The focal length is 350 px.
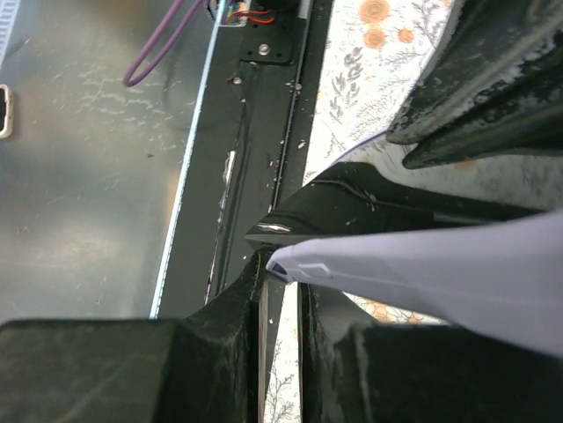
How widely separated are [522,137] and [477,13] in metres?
0.034

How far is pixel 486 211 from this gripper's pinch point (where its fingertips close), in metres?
0.084

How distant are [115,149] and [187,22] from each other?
0.683ft

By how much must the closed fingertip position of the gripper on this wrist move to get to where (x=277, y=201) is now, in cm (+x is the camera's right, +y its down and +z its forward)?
(-0.8, -3.7, 28.5)

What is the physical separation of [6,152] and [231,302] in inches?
23.21

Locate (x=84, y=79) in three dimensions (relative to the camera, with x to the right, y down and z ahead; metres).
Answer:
(-0.296, -0.199, 0.503)

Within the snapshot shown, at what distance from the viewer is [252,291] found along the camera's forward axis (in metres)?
0.097

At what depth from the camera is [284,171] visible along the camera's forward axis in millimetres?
438

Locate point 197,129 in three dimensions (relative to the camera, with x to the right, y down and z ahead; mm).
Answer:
(-117, -115, 461)

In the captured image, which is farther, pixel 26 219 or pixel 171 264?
pixel 26 219

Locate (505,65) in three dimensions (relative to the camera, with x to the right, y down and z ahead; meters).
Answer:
(0.044, -0.030, 0.068)

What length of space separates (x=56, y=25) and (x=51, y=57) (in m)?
0.054

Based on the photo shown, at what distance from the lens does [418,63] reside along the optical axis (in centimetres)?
43.0

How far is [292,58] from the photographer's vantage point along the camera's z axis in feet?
1.493

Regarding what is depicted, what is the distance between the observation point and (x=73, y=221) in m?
0.471

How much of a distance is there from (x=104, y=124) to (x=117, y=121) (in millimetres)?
21

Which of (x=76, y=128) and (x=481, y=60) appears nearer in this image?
(x=481, y=60)

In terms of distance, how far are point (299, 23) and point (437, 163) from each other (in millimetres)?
448

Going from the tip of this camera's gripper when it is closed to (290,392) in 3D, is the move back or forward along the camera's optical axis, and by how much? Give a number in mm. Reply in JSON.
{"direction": "forward", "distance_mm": 249}

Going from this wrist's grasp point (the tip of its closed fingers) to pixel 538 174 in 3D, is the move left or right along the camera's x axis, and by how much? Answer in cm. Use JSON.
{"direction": "right", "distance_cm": 5.9}

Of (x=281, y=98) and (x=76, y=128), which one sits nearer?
(x=281, y=98)

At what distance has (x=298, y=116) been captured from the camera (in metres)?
0.446

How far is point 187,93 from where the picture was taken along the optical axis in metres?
0.472

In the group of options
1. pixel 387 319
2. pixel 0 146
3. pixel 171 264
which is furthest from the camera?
pixel 0 146

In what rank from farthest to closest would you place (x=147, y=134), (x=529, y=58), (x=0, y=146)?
(x=0, y=146) > (x=147, y=134) > (x=529, y=58)

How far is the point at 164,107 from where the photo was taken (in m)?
0.474

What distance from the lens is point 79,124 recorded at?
19.38 inches
